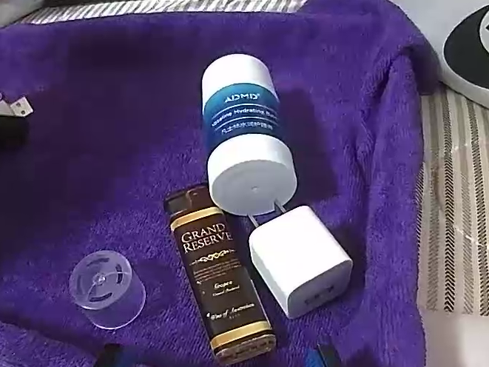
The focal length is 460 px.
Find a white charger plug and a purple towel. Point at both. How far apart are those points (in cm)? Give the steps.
White charger plug: pixel (298, 259), depth ≈ 15.4 cm
Purple towel: pixel (113, 89), depth ≈ 26.7 cm
Difference across the image ≈ 13.7 cm
Depth difference = 26.7 − 15.4 = 11.3 cm
Distance = √(difference across the image² + depth difference²) = √(13.7² + 11.3²) = 17.8 cm
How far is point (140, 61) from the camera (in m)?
0.266
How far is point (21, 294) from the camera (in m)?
0.194
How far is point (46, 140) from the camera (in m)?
0.252
